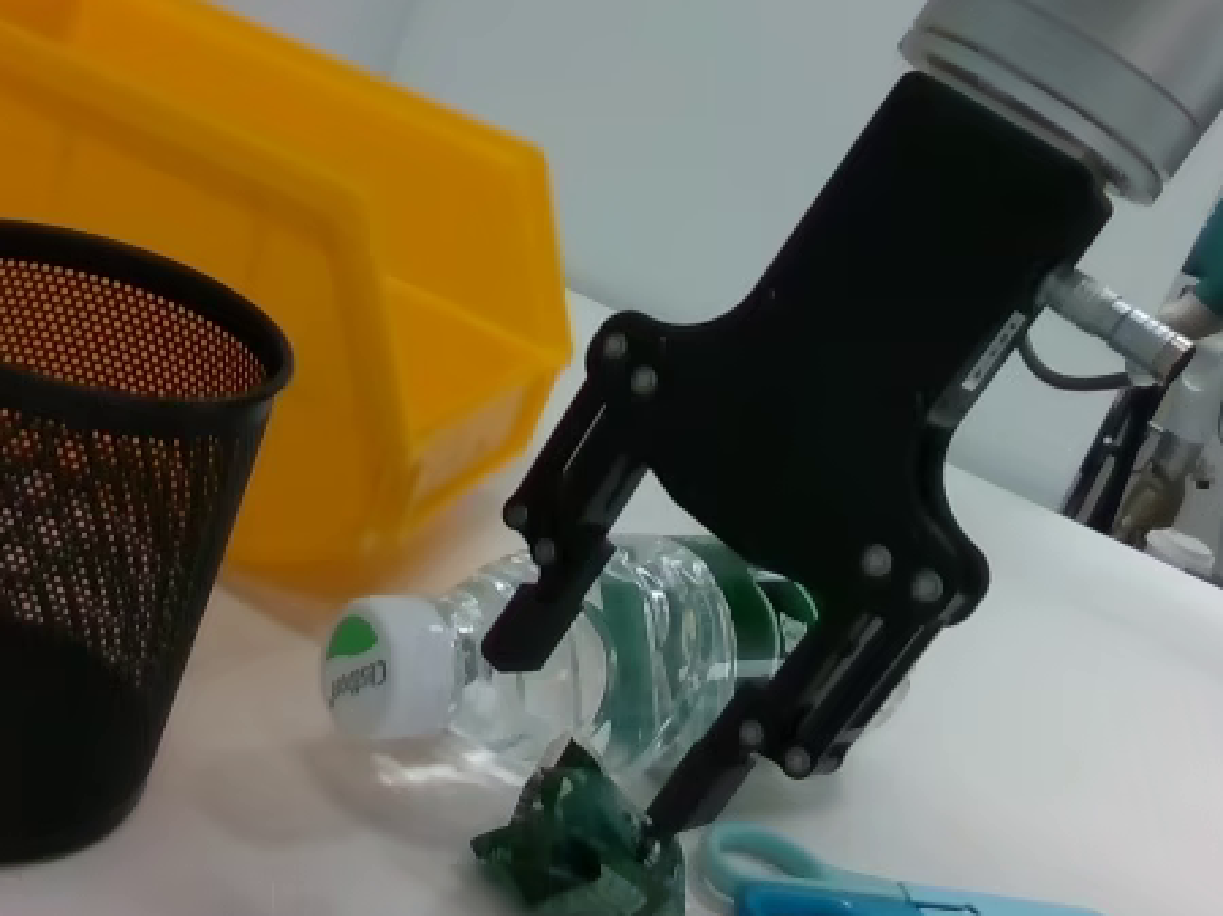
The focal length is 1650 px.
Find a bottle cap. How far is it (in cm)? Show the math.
Pixel: (390, 659)
Edges: (388, 596), (388, 737)
Span in the image = 737 - 596 = 141 px
Physical span: about 3.1 cm
Distance = focal length * physical span / span in the image = 1650 * 3.1 / 141 = 36.3 cm
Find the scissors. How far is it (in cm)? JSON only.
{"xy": [781, 895], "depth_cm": 39.1}
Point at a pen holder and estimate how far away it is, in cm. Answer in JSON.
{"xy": [58, 400], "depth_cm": 29.0}
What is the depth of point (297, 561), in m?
0.448
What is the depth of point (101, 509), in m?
0.307
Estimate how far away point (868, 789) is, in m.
0.476
